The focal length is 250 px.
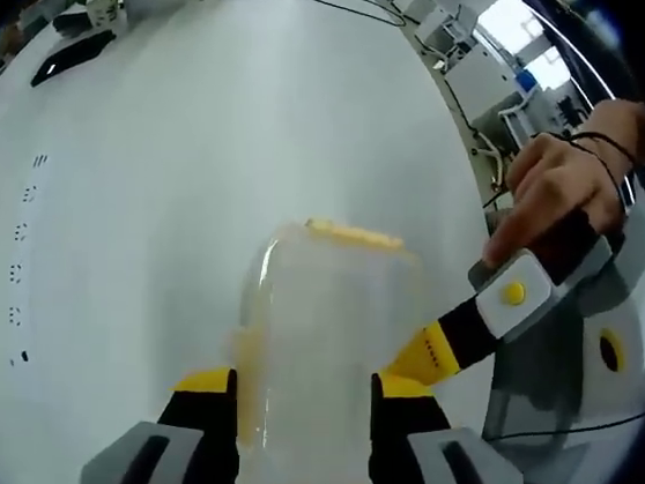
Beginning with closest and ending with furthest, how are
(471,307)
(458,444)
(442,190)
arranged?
(458,444)
(471,307)
(442,190)

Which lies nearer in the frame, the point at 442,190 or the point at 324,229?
the point at 324,229

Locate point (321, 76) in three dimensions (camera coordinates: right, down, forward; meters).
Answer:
(0.003, -0.217, 0.268)

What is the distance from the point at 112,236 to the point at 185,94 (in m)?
0.165

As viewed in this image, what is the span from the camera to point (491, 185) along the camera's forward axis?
5.795 feet

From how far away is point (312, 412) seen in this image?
169 mm

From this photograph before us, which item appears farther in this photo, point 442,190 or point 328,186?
point 442,190

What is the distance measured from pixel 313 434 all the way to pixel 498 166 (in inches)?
97.77

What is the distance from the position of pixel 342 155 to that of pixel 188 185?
151 millimetres

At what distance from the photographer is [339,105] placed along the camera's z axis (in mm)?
261

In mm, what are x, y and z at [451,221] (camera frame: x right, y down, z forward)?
(165, -29, 282)

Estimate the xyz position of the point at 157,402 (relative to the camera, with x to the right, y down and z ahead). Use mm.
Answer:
(-127, 123, 127)

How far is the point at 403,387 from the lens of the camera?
84mm

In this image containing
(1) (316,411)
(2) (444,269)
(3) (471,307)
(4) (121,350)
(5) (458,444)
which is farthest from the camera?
(2) (444,269)

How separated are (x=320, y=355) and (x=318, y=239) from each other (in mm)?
97

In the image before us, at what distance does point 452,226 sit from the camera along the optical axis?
11.03 inches

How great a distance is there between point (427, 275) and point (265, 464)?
24.7 cm

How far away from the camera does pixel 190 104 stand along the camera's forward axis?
7.72 inches

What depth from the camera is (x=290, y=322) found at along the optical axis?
183mm

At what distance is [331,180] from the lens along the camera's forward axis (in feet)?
0.749

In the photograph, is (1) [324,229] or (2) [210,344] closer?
(2) [210,344]

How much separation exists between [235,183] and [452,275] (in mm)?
254

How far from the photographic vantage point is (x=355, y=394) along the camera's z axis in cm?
18.6
